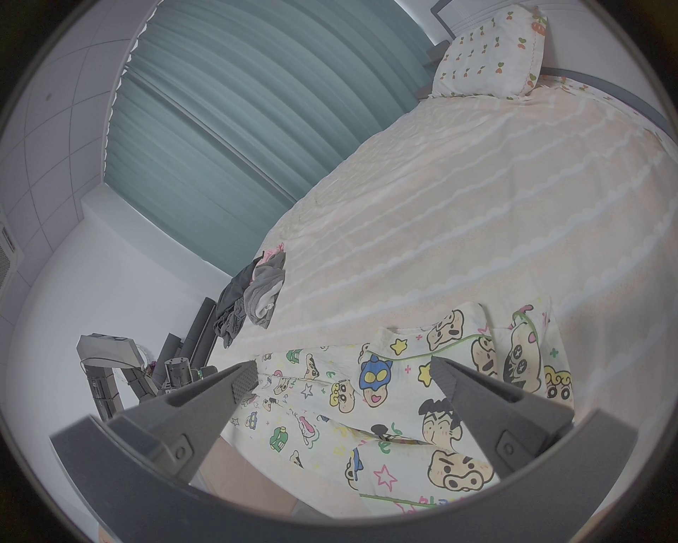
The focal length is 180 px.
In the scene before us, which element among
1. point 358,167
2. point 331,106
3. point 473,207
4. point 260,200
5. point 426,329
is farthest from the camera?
point 260,200

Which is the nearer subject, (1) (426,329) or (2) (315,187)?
(1) (426,329)

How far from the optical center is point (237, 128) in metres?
1.130

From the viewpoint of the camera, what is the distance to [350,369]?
0.226 m

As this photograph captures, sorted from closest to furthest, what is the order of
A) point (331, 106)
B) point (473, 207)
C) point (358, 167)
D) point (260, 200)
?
point (473, 207), point (358, 167), point (331, 106), point (260, 200)

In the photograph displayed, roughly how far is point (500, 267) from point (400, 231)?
19.0cm

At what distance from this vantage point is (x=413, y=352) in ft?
0.599

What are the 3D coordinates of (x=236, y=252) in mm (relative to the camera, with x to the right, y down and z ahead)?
(-1307, -254, 2136)

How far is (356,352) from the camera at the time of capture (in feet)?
0.805

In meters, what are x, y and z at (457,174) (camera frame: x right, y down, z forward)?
(0.231, -0.190, 0.291)

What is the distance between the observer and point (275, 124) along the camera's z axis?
1139 millimetres

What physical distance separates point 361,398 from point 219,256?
2610 millimetres

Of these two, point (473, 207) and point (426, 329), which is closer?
point (426, 329)

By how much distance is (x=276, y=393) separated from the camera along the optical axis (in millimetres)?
275

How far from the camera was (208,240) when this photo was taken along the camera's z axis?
6.535 feet

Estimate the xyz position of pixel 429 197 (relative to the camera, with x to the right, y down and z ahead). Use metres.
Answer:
(0.177, -0.144, 0.317)

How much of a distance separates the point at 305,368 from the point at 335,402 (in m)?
0.114

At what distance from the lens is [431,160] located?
37.5 centimetres

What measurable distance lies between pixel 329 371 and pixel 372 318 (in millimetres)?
99

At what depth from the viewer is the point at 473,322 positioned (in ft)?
0.456

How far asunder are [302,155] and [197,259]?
2038 millimetres

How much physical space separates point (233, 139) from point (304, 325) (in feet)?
5.512

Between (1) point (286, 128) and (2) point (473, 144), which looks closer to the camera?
(2) point (473, 144)
